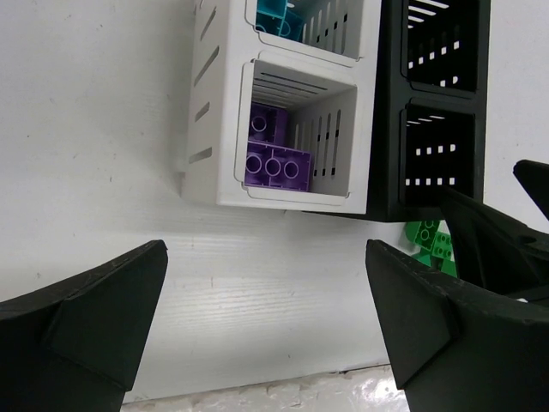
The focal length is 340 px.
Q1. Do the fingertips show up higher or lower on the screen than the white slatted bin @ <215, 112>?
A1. lower

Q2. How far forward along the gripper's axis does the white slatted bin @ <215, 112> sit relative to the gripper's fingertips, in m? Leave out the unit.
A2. 0.089

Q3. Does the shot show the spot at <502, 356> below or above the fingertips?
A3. below

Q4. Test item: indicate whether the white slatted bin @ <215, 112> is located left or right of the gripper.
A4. left

